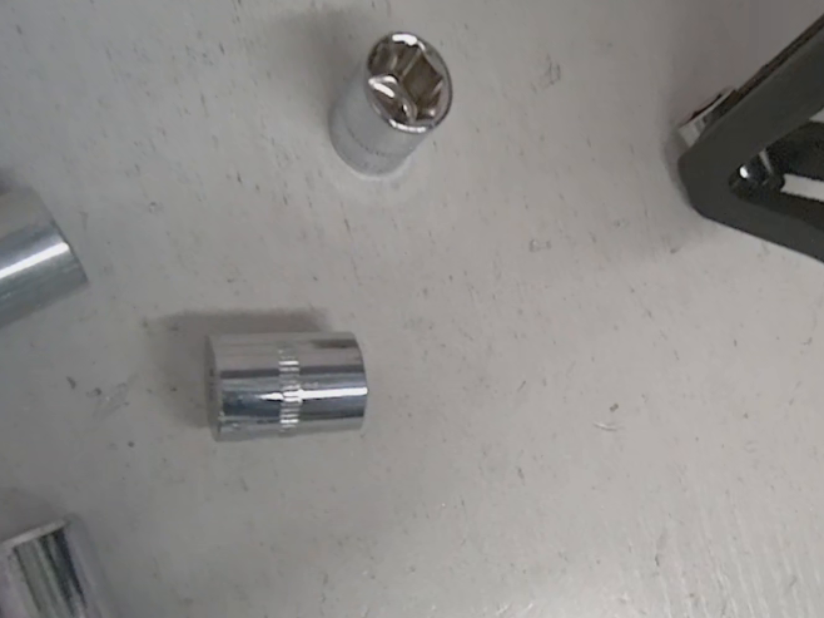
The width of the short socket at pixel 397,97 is 1.6 centimeters.
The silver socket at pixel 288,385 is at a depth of 14.5 centimeters.
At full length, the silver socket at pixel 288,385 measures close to 2.7 centimeters.
